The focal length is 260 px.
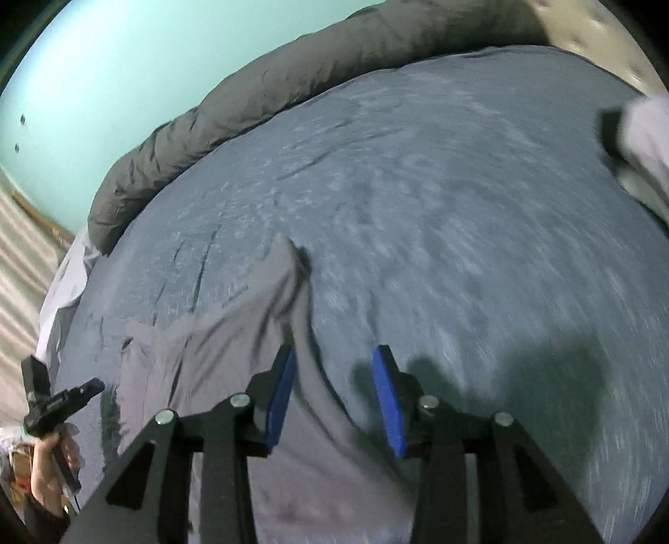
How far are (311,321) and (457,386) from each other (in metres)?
0.11

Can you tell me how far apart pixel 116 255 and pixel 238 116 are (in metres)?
0.64

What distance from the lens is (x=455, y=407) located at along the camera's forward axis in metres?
0.12

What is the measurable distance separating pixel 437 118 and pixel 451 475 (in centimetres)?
36.0

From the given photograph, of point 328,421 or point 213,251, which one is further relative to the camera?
point 213,251

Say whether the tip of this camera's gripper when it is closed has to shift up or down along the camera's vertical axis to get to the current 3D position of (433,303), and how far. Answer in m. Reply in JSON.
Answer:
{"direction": "up", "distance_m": 0.026}

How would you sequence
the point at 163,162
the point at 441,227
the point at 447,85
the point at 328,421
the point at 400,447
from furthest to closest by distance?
the point at 163,162 → the point at 447,85 → the point at 441,227 → the point at 328,421 → the point at 400,447

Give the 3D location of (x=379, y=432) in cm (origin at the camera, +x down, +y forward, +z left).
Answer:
(8.6, 13.4, -2.7)

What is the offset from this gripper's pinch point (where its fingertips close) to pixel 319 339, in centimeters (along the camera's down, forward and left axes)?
(0.1, 5.4, 1.1)

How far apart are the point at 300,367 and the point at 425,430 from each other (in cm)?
12.3

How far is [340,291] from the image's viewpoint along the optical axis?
19.6cm

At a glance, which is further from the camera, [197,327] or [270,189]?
[270,189]

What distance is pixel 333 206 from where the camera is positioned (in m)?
0.25

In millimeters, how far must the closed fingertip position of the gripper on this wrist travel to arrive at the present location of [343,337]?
47

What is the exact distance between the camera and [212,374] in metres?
0.21

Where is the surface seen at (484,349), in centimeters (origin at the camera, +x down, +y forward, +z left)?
(3.7, 12.9, -8.9)

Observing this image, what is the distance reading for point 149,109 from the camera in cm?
68.7

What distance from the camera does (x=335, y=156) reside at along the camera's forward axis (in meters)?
0.30

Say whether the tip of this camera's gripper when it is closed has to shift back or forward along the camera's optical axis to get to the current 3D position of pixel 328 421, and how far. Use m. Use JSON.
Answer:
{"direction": "forward", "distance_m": 0.021}

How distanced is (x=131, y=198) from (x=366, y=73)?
33.23 inches

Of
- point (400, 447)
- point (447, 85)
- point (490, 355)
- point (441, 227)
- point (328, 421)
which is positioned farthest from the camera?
point (447, 85)

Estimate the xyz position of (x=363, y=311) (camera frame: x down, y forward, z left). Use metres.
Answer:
(0.018, 0.178, -0.021)

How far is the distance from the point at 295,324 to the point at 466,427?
152mm

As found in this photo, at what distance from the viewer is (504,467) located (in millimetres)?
45

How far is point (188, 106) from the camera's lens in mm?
730

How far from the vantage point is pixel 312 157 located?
12.98 inches

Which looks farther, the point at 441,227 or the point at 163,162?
the point at 163,162
